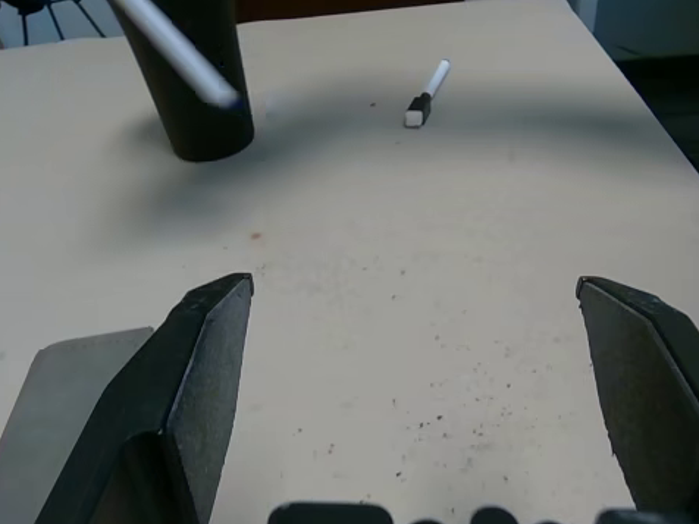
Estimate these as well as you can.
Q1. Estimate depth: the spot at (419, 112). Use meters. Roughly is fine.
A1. 0.38

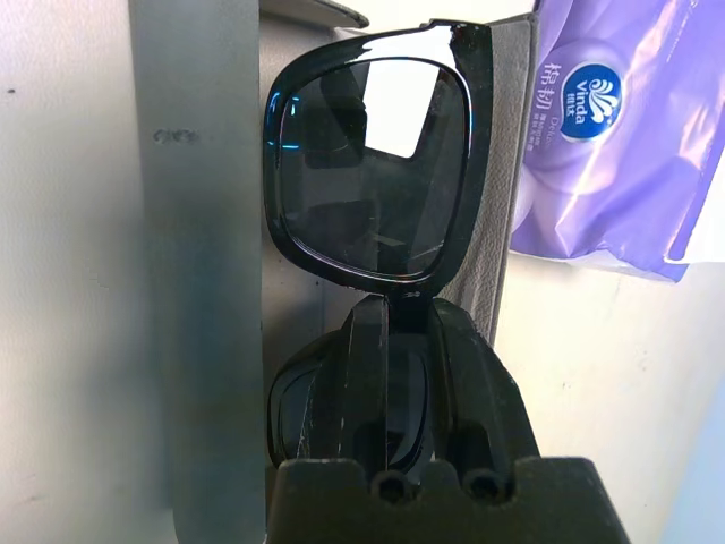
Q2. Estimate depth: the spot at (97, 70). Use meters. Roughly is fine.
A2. 0.09

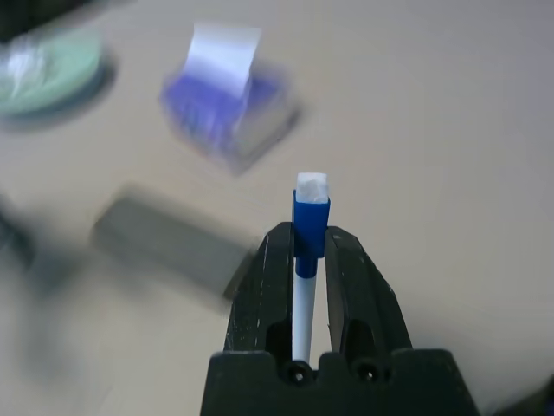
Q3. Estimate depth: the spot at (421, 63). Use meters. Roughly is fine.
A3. 0.46

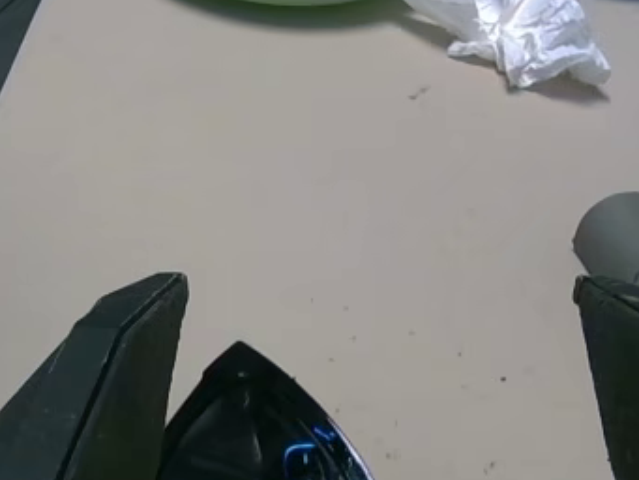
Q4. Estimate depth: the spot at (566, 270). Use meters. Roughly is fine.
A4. 0.27

